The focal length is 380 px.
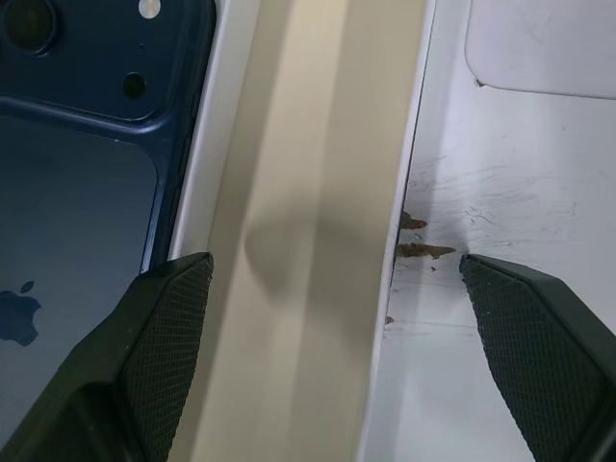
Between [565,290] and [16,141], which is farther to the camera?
[16,141]

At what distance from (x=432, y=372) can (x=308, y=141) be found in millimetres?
75

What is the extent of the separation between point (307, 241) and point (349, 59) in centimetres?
5.5

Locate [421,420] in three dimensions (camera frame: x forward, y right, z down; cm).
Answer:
(10.6, 3.3, 5.3)

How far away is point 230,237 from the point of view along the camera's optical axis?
0.382 ft

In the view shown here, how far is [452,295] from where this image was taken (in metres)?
0.106

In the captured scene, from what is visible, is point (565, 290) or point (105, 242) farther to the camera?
point (105, 242)

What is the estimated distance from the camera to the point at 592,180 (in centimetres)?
10.1

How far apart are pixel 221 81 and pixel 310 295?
0.066m

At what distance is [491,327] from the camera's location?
0.086 m

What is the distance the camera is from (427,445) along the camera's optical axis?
0.105 m

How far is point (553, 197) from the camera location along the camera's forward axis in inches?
4.04

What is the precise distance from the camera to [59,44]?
0.330 feet

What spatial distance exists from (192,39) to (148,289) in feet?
0.222

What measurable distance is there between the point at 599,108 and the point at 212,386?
0.136 metres

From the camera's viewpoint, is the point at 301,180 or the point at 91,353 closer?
the point at 91,353

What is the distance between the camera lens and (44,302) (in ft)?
0.337

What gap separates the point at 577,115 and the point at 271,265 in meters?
0.094

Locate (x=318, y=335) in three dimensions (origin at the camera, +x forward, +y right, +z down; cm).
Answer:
(11.4, 0.5, 3.1)

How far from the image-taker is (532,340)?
0.071m

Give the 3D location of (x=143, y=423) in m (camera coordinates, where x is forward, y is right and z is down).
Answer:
(0.061, -0.026, 0.031)
